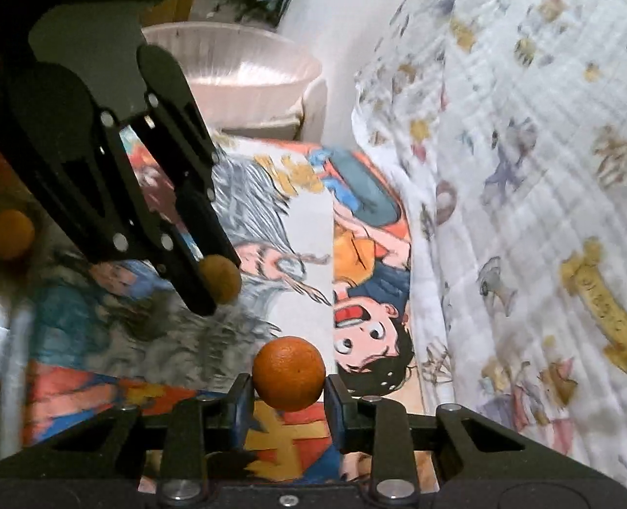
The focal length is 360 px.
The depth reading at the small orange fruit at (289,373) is 5.5 inches.
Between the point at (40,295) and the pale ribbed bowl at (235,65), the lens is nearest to the point at (40,295).
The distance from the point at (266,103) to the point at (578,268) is 28.2 inches.
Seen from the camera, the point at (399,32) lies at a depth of 18.2 inches.
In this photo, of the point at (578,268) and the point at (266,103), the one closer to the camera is the point at (578,268).
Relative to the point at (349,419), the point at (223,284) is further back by 3.6 inches.
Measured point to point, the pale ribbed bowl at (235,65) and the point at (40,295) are 43.2 inches apart.
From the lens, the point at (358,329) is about 10.5 inches away.
